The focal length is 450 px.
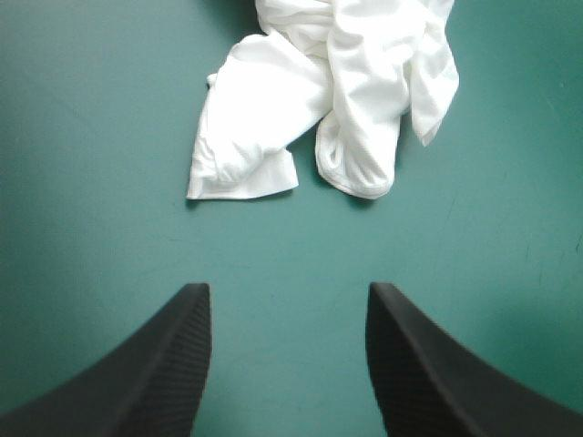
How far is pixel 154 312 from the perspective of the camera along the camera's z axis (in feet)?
0.828

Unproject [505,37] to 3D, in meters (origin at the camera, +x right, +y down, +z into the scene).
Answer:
(0.212, -0.155, 0.444)

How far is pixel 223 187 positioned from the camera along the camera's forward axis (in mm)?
290

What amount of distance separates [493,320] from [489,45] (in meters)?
0.265

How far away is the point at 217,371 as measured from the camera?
0.249 meters

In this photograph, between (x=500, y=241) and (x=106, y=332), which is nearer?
(x=106, y=332)

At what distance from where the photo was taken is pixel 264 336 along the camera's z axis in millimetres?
263

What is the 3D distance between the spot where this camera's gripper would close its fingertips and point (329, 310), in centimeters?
16.7

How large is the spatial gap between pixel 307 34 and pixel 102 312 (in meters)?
0.233

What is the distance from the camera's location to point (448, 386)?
71 mm

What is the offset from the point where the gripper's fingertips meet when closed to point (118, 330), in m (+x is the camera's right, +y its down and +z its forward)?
(-0.092, 0.041, 0.124)

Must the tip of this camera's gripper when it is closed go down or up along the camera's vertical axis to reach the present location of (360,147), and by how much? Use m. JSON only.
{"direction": "up", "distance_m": 0.065}

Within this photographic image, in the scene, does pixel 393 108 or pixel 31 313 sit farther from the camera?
pixel 393 108

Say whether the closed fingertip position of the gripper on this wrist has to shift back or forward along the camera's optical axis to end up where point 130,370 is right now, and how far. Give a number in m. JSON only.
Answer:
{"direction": "back", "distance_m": 0.044}

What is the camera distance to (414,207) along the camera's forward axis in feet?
1.088

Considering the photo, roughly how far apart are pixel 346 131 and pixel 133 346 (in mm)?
249

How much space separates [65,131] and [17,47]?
0.232ft

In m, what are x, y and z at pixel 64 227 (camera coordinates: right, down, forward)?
(-0.127, 0.018, 0.258)

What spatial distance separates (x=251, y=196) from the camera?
29.7cm

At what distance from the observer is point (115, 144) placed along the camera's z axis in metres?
0.288

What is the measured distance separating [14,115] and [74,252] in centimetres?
9.7

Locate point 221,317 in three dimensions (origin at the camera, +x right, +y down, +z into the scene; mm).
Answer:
(-38, 70, 261)

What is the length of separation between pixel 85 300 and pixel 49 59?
165 mm

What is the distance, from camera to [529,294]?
0.327 m
